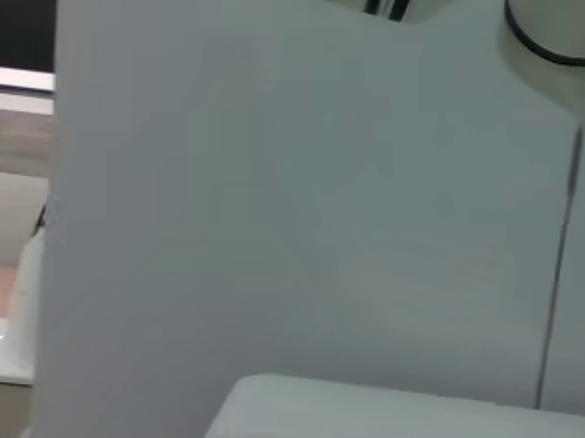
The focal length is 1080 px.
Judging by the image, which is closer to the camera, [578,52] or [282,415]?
[578,52]

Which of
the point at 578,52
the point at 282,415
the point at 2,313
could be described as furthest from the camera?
the point at 2,313

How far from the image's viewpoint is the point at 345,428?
0.73 m

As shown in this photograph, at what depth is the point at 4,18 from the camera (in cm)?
526.1

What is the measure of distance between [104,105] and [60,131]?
0.133 ft

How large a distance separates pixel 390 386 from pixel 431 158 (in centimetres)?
18.2

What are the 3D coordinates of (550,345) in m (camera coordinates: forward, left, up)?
(0.820, -0.197, -0.097)

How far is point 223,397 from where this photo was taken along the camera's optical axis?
0.86 metres

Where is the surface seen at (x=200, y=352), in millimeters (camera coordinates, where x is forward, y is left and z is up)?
(855, 71, -104)

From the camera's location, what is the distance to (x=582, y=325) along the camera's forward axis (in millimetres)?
813

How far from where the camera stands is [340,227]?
32.29 inches

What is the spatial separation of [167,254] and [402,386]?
8.18 inches

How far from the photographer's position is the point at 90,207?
84.3 centimetres

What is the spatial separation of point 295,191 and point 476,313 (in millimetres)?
167

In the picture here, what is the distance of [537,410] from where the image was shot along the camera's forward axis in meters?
0.82

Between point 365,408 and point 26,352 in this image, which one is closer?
point 365,408

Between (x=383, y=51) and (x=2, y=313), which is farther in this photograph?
(x=2, y=313)

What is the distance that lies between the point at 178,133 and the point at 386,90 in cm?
15.9

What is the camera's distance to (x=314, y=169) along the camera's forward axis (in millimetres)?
813

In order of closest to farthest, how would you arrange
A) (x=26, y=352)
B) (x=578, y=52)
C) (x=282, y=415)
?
(x=578, y=52) → (x=282, y=415) → (x=26, y=352)

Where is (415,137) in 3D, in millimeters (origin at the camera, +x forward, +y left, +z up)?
(799, -91, 61)

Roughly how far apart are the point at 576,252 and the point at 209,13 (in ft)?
1.07

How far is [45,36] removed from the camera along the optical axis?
5251 mm
